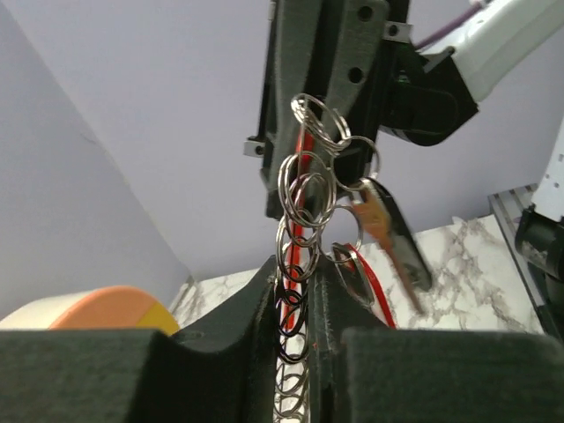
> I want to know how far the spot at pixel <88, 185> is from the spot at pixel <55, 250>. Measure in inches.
~6.3 inches
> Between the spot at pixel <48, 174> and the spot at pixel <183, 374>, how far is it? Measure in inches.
~32.0 inches
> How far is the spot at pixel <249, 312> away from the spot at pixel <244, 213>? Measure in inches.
~31.5 inches
